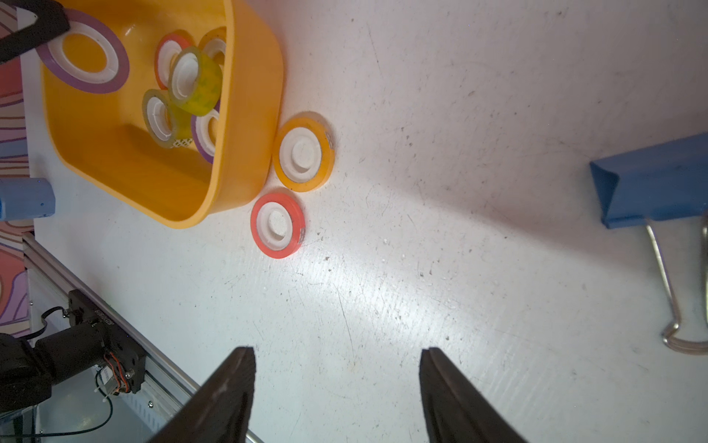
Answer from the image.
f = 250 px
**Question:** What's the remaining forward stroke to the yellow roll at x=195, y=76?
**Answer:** About 175 mm, forward only.

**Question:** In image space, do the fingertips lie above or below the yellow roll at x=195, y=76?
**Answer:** The fingertips appear below the yellow roll at x=195, y=76 in the frame.

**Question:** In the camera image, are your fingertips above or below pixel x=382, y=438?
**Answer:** The fingertips appear above pixel x=382, y=438 in the camera image.

